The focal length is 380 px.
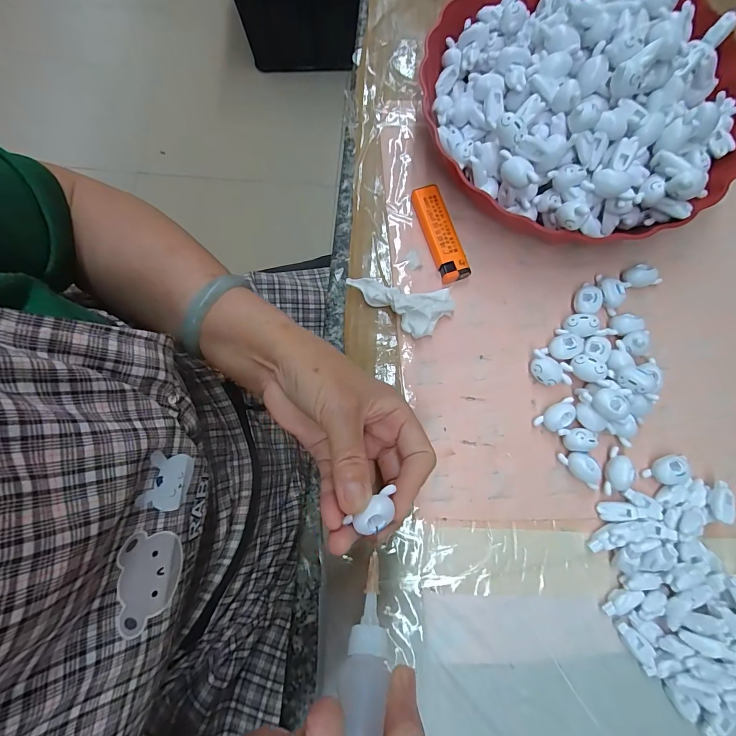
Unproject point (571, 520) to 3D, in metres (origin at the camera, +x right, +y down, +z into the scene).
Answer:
(0.146, 0.110, 0.269)

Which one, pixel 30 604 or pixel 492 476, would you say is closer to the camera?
pixel 30 604

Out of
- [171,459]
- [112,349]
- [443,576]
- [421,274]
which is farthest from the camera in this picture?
[421,274]

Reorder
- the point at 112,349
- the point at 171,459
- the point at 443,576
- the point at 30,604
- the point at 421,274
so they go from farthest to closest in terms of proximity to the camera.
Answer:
the point at 421,274 > the point at 443,576 > the point at 171,459 > the point at 112,349 > the point at 30,604

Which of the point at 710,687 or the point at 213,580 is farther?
the point at 213,580

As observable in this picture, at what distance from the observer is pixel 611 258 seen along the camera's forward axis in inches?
12.00

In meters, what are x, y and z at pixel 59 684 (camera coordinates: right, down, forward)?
(-0.136, 0.140, 0.166)

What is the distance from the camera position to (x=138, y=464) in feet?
0.63

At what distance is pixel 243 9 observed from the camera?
45.03 inches

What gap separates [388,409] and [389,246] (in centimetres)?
14.7

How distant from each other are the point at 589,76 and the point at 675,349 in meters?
0.21

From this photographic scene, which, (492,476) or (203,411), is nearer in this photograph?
(492,476)

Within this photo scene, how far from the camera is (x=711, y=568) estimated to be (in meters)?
0.25

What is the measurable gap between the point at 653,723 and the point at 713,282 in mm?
319

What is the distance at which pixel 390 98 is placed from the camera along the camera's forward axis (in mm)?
335

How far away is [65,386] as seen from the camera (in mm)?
174

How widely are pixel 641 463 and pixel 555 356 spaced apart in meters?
0.10

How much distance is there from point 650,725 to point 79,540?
357 mm

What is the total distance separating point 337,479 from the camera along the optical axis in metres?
0.20

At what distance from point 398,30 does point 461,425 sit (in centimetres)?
36.7

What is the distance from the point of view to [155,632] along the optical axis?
0.21 metres

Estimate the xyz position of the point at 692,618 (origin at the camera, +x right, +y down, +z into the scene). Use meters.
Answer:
(0.212, 0.164, 0.245)

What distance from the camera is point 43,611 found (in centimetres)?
14.5
